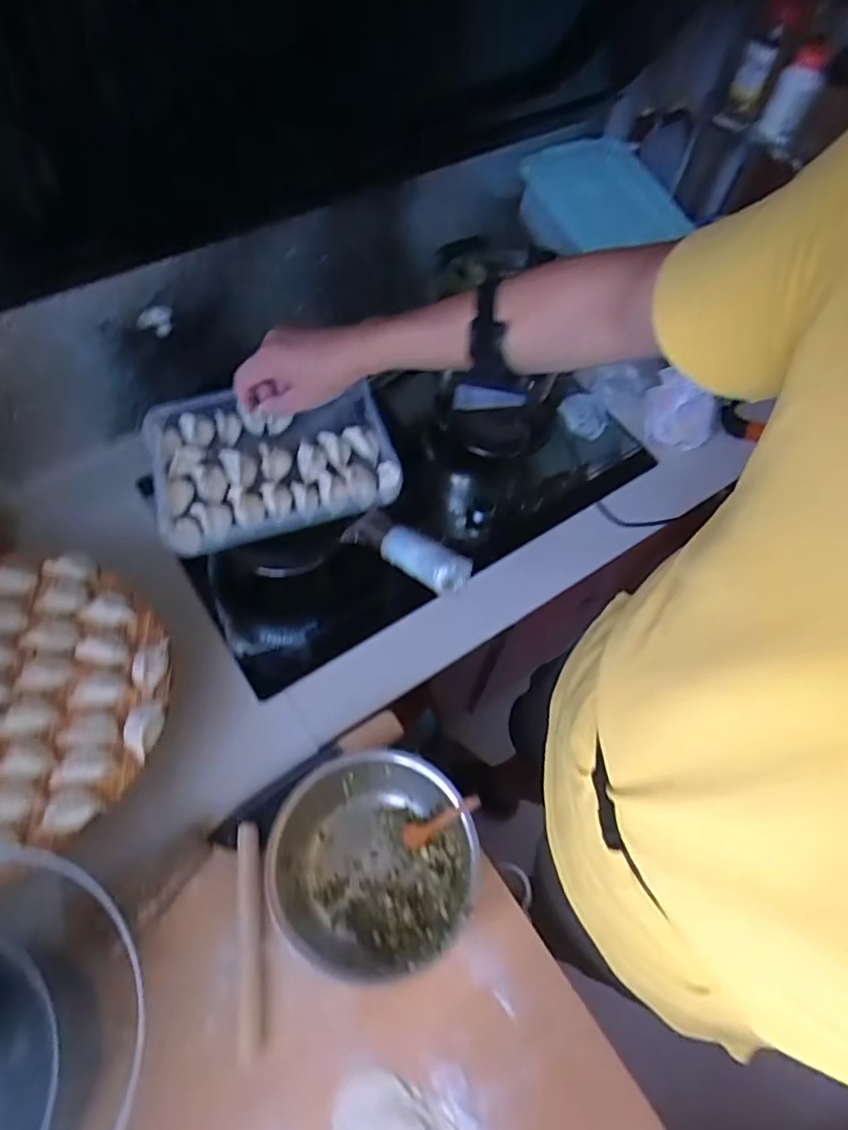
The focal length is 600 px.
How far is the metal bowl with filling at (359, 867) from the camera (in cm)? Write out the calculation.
Edges: (371, 750), (371, 983)
Real size ≈ 25.3 cm
Size in the image = 983 − 750 = 233 px
Distance = focal length × real size ÷ size in the image = 600 × 25.3 ÷ 233 = 65.2 cm
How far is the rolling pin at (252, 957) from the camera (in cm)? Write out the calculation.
Edges: (250, 822), (249, 1063)
Real size ≈ 25.5 cm
Size in the image = √((250 − 249)² + (1063 − 822)²) = 241 px
Distance = focal length × real size ÷ size in the image = 600 × 25.5 ÷ 241 = 63.5 cm
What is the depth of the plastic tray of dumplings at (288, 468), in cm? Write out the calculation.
Edges: (152, 491), (387, 432)
Real size ≈ 31.0 cm
Size in the image = √((387 − 152)² + (491 − 432)²) = 242 px
Distance = focal length × real size ÷ size in the image = 600 × 31.0 ÷ 242 = 76.9 cm
